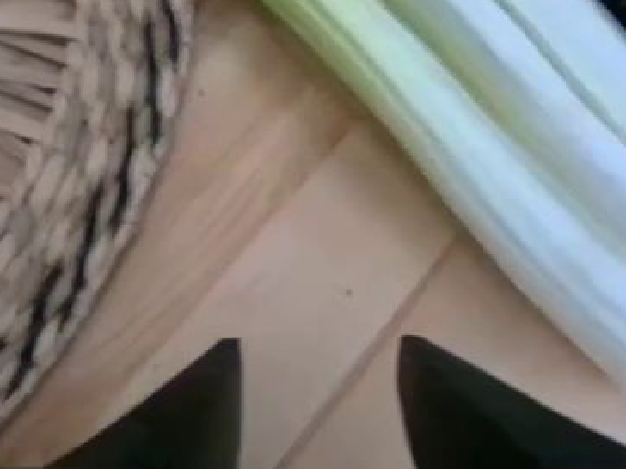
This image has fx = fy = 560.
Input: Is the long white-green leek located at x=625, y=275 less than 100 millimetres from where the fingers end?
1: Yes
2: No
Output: 1
